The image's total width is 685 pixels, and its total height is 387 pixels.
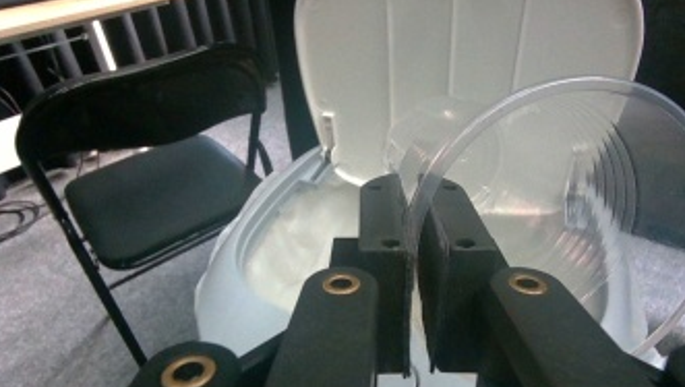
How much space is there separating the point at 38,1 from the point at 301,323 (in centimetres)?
148.1

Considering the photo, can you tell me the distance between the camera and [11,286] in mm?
1409

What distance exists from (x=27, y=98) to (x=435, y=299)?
198.9cm

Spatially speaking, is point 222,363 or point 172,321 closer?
point 222,363

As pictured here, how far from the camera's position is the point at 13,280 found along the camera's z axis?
1.430 m

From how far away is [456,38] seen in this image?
21.8cm

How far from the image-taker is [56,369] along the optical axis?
3.803 ft

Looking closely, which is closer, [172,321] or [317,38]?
[317,38]

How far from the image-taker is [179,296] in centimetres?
132.5

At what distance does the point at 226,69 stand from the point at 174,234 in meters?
0.340

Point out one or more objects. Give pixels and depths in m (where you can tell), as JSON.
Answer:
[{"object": "raised lid", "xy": [466, 44], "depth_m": 0.219}, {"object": "clear plastic cup", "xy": [559, 207]}]

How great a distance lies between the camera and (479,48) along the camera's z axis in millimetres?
217

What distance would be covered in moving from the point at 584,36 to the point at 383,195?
15.0cm

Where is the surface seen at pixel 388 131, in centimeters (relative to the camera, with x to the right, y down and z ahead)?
(2.7, -3.7, 26.7)

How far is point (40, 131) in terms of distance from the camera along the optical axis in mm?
675

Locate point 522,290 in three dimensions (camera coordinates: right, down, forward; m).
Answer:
(0.029, 0.015, 0.070)

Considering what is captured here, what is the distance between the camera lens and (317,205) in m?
0.300

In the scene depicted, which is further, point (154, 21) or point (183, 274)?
point (154, 21)
